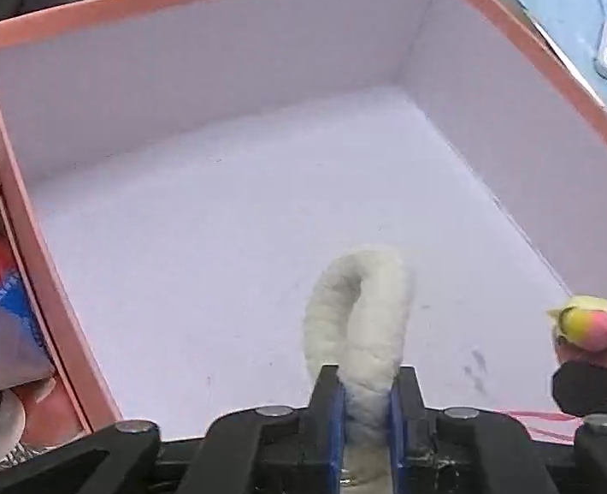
The spot at [524, 139] has a depth from the camera of 0.396 meters.
The spot at [232, 45] is at a depth of 0.364 meters.
The spot at [331, 241] has a depth from the camera of 0.388 meters.
As far as I can tell, the spot at [315, 447] is 0.098 meters from the camera.
The scene depth at the spot at [354, 128] is 0.444 meters.
The distance from the camera to the spot at [487, 116] is 0.418 meters.
The picture puts the spot at [240, 97] at a depth of 0.404 meters.
The actual distance between the spot at [331, 241] and the spot at [232, 45] is close to 0.131 meters.
